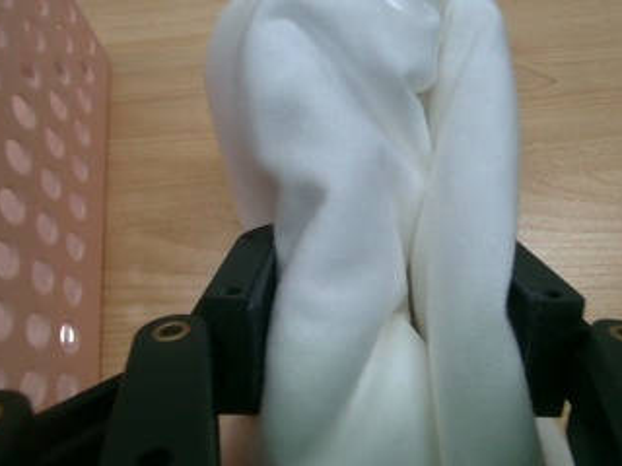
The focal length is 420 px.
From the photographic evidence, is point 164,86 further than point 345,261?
Yes

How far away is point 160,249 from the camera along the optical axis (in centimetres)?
16.6

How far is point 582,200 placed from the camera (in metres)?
0.164

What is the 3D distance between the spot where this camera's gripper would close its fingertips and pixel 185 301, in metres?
0.080

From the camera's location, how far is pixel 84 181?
0.512ft

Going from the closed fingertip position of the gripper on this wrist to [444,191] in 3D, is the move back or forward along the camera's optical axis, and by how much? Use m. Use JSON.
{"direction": "back", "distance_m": 0.035}

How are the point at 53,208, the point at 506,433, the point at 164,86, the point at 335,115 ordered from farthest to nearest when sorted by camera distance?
the point at 164,86 → the point at 53,208 → the point at 335,115 → the point at 506,433

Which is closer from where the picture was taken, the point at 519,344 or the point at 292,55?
the point at 519,344

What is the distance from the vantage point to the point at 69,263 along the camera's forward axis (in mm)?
137

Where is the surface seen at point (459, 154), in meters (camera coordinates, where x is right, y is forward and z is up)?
(0.028, 0.078, 0.015)

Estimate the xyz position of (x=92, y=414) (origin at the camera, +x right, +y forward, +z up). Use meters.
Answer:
(-0.034, 0.067, -0.028)

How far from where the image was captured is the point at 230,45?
0.089 m

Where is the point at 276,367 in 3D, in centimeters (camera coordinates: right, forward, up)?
(-0.5, 6.8, -2.2)

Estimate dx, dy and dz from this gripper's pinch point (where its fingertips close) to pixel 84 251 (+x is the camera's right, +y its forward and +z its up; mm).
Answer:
(-94, 36, 1)

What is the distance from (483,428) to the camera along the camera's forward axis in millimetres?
67

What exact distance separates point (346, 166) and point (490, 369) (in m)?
0.042

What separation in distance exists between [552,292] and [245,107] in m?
0.069

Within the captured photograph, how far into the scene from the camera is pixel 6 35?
12.1 cm

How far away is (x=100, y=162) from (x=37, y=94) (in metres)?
0.042

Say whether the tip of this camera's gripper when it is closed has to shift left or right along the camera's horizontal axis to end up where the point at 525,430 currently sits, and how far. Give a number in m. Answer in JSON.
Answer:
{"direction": "right", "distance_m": 0.018}

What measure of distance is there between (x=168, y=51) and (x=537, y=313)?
19.7 centimetres

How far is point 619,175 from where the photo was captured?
16.7 cm

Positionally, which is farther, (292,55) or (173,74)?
(173,74)

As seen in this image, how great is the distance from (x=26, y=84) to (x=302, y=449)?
12.8cm

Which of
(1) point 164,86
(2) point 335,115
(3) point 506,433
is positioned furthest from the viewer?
(1) point 164,86

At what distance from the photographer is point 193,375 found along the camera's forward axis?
59mm
